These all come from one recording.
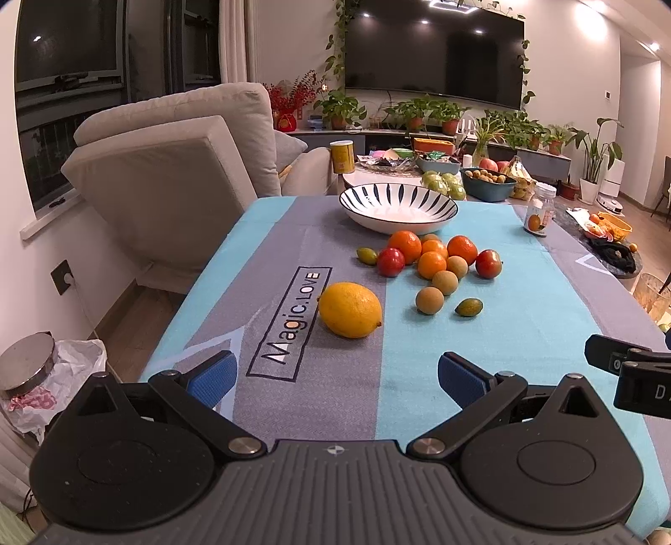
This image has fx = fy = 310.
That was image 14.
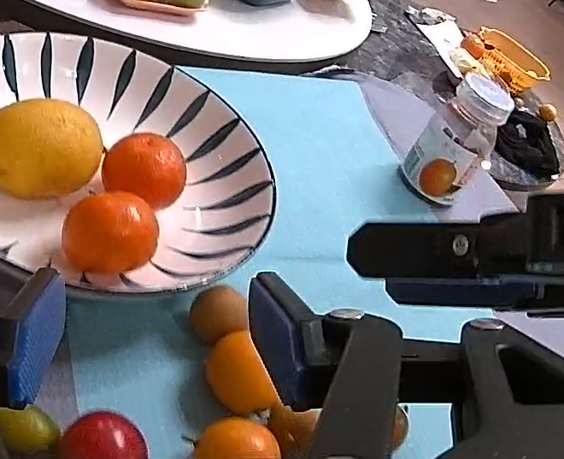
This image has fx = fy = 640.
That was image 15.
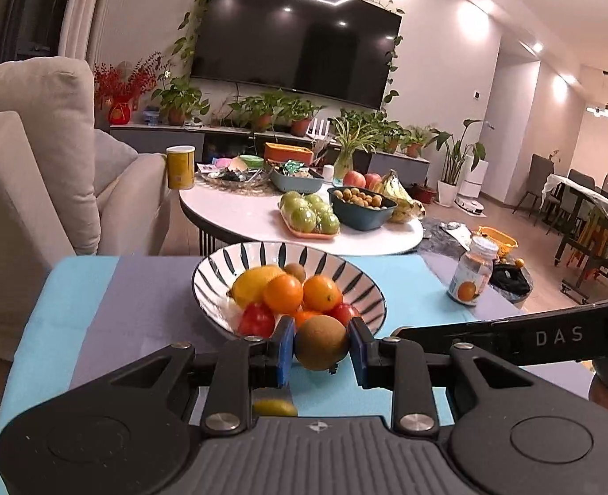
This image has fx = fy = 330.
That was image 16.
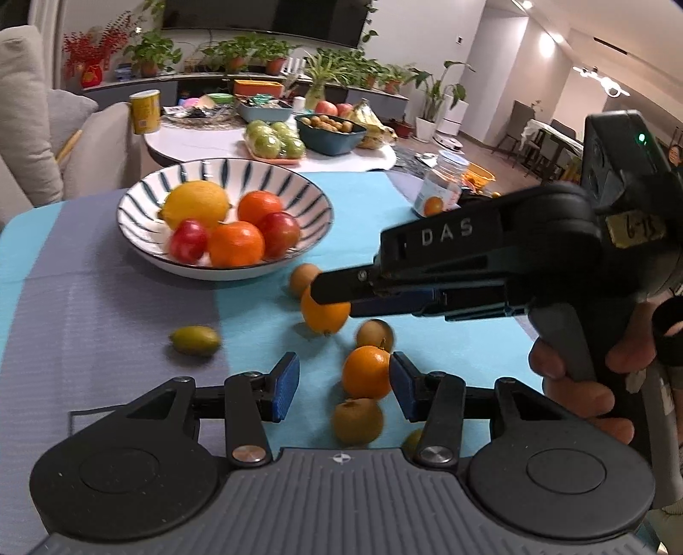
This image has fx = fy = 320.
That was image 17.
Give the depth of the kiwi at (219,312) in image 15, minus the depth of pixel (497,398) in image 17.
0.182 metres

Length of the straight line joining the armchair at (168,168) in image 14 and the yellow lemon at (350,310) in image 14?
0.530 metres

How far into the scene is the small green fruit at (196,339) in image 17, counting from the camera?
0.165 metres

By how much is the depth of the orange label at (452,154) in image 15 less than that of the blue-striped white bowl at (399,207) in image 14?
0.098 metres

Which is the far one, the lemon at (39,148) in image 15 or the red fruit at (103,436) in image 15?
the lemon

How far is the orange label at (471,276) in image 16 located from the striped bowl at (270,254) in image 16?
0.250 metres

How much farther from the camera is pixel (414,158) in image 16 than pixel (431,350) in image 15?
2.809 metres

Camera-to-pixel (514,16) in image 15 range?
3.313 metres

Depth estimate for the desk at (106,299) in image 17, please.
0.178 metres

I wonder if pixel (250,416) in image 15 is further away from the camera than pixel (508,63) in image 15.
no

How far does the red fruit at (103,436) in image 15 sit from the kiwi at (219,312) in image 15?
0.082 metres

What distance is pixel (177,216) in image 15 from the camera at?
0.310 metres

